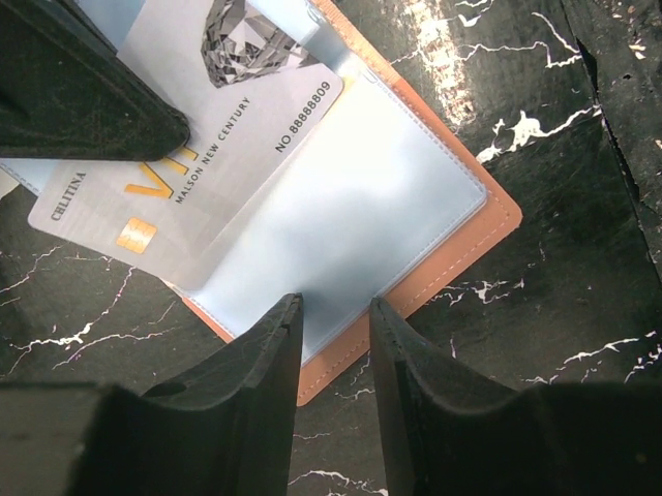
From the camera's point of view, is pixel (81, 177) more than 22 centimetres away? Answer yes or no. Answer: No
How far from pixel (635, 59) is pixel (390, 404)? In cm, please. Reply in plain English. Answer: About 13.3 centimetres apart.
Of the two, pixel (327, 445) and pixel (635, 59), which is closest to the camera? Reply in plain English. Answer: Pixel (635, 59) sits closer.
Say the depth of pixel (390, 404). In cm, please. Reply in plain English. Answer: Looks like 9.0 centimetres.
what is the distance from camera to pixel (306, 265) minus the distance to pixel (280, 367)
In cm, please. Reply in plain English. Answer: Roughly 5.1 centimetres.
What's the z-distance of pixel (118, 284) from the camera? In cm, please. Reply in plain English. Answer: The depth is 16.2 centimetres.
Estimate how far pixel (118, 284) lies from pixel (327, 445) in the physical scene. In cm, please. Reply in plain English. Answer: About 9.8 centimetres, straight-line.
